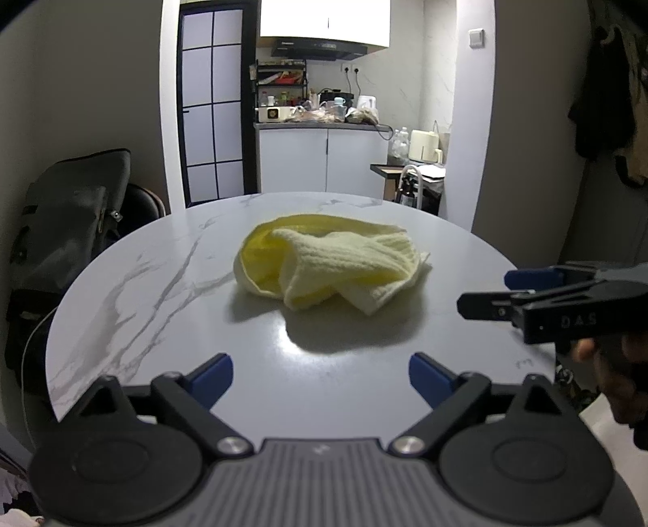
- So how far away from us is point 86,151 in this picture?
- In this image, the depth of point 86,151 is roughly 0.622 meters.
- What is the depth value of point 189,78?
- The picture puts point 189,78 at a depth of 1.866 meters.
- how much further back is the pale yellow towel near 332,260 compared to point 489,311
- The pale yellow towel near 332,260 is more remote from the camera than point 489,311 by 0.065 meters.
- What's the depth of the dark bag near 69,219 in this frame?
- In this image, the depth of the dark bag near 69,219 is roughly 0.517 meters.
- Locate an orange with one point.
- There isn't an orange in this view.
